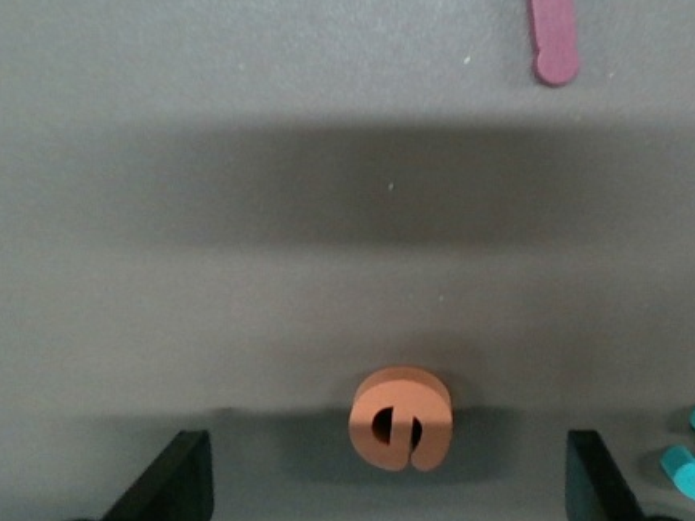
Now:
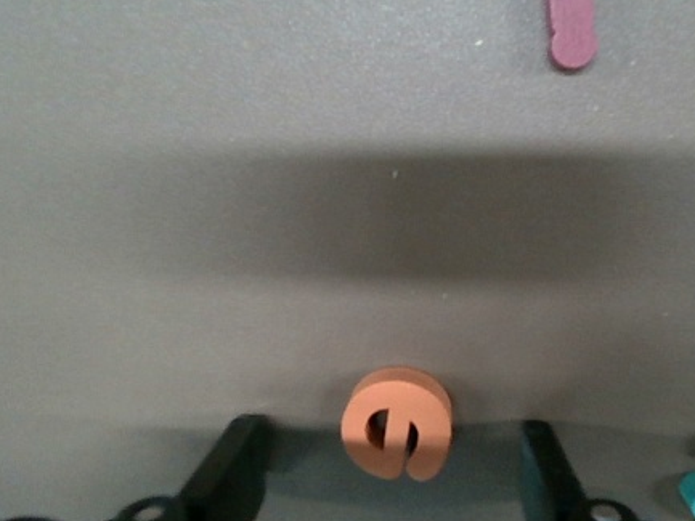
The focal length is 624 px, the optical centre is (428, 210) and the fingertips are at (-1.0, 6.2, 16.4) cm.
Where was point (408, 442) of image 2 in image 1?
[412, 436]
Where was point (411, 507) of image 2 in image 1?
[408, 484]
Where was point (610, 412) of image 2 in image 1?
[597, 393]
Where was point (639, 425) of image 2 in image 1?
[624, 405]
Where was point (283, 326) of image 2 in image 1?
[278, 304]
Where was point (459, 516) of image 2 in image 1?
[456, 493]
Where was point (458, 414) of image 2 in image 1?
[456, 401]
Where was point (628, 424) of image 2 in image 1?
[613, 404]
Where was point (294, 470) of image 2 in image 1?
[294, 454]
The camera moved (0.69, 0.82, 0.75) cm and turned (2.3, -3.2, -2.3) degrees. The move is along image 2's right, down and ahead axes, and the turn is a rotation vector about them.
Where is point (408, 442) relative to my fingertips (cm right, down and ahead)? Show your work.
In image 1: (412, 436)
Lens distortion: small
Without the rotation = (412, 436) rotated by (-2.3, 3.2, 2.3) degrees = (437, 465)
Shift in x = 437 − 408 = 29 px
Pixels from centre = 437 − 428 = 9 px
Depth = (focal length × move right − pixels from centre × move ahead) / shift = (624 × 0.69 − 9 × 0.75) / 29 = (430.56 − 6.75) / 29 = 423.81 / 29 = 14.6 cm
Right of the camera = (x − centre x) × depth / focal length = (408 − 428) × 14.6 / 624 = -0.5 cm
Down from the camera = (y − centre y) × depth / focal length = (442 − 210) × 14.6 / 624 = 5.4 cm
From the fingertips = (right, down, depth) − fingertips = (-0.5, 5.4, 14.6) − (-1.0, 6.2, 16.4) = (0.5, -0.8, -1.8) cm
Between the fingers? yes
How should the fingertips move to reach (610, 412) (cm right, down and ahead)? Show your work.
In image 1: (597, 393)
Lens distortion: small
Without the rotation = (597, 393) rotated by (-2.3, 3.2, 2.3) degrees = (629, 431)
Shift in x = 629 − 610 = 19 px
Pixels from centre = 629 − 428 = 201 px
Depth = (focal length × move right − pixels from centre × move ahead) / shift = (624 × 0.69 − 201 × 0.75) / 19 = (430.56 − 150.75) / 19 = 279.81 / 19 = 14.7 cm
Right of the camera = (x − centre x) × depth / focal length = (610 − 428) × 14.7 / 624 = 4.3 cm
Down from the camera = (y − centre y) × depth / focal length = (412 − 210) × 14.7 / 624 = 4.8 cm
From the fingertips = (right, down, depth) − fingertips = (4.3, 4.8, 14.7) − (-1.0, 6.2, 16.4) = (5.3, -1.4, -1.7) cm
Between the fingers? no
